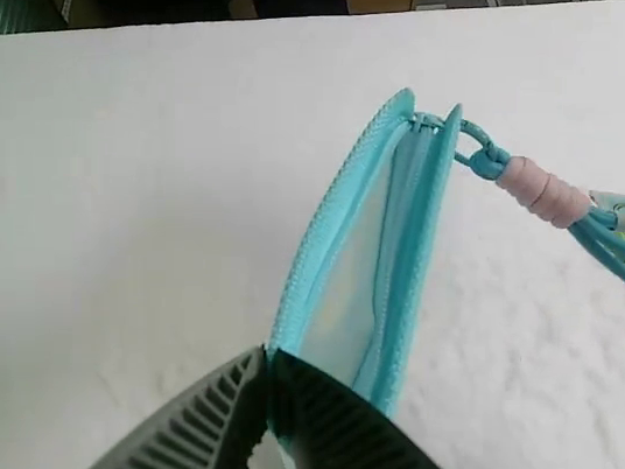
Along the camera's viewing axis, the point at (317, 29) is 42.9 centimeters out.
Measured from the camera, the point at (449, 83) is 40.4 centimeters away.
A straight line from the point at (317, 198) to the point at (259, 223) would be 4.4 centimeters long.
The range from the camera to the point at (93, 182) is 38.2 centimeters.
The point at (259, 223) lies at roughly 36.4 centimeters from the camera.
By my estimate, the point at (317, 198) is 37.0 centimeters from the camera.
The distance from the point at (476, 420) to the point at (449, 83) is 24.1 centimeters.
